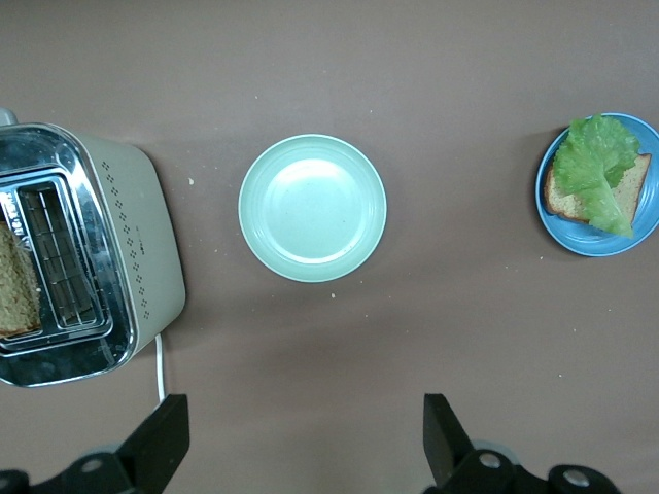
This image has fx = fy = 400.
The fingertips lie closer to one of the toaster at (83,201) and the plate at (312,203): the toaster.
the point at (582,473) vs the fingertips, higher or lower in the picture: Lower.
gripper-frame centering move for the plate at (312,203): Left: 1.8 cm, up: 9.4 cm.
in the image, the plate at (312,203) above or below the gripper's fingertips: Above.
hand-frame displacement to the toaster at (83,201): Left: 22.1 cm, up: 9.1 cm, forward: 21.2 cm.
